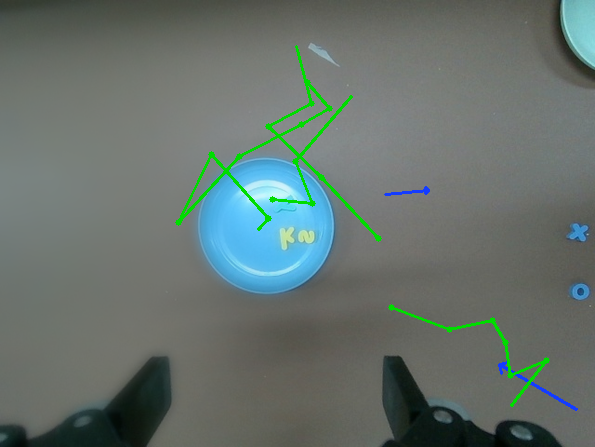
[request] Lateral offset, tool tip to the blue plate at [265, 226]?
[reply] 4.1 cm to the left.
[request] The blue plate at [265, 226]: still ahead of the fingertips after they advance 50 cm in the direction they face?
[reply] No.
